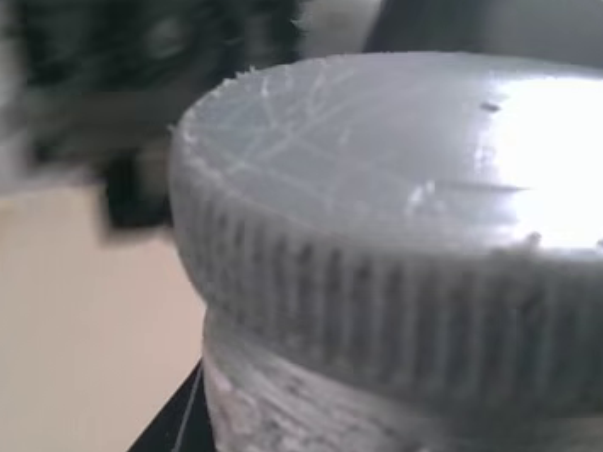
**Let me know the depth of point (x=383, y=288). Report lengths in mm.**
49 mm

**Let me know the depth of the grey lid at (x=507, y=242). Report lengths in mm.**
48 mm

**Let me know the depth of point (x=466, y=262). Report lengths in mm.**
47 mm

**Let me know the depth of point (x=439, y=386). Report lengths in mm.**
50 mm

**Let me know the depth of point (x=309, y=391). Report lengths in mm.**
53 mm

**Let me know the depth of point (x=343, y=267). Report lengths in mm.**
50 mm

